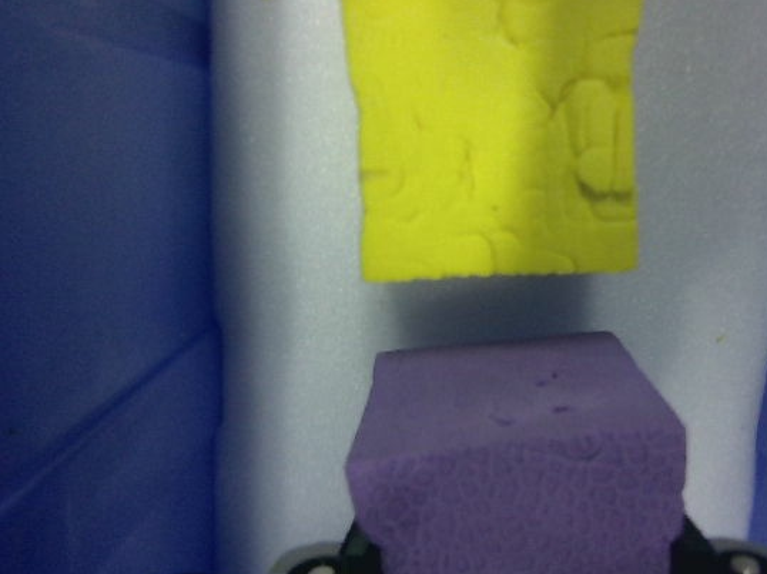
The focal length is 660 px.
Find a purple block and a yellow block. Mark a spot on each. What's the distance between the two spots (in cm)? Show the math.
Purple block: pixel (515, 470), depth ≈ 11.0 cm
Yellow block: pixel (492, 57), depth ≈ 12.4 cm
Offset across the image ≈ 7.4 cm
Depth offset = 12.4 − 11.0 = 1.4 cm
Total distance = √(offset across the image² + depth offset²) = √(7.4² + 1.4²) = 7.5 cm
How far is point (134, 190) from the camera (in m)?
0.150
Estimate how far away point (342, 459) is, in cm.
20.6
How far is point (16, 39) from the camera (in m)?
0.108
